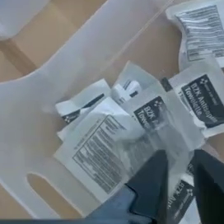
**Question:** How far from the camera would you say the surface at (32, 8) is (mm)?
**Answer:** 228 millimetres from the camera.

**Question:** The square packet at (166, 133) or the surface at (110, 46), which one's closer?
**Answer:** The square packet at (166, 133) is closer.

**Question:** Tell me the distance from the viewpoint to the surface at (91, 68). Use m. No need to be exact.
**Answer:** It's 0.22 metres away.

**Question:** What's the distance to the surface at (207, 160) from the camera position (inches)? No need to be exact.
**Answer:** Roughly 4 inches from the viewpoint.

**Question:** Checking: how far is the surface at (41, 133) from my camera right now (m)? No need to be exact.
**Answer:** Maybe 0.22 metres.

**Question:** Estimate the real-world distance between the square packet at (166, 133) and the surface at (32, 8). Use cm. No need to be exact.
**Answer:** Estimated: 15 centimetres.

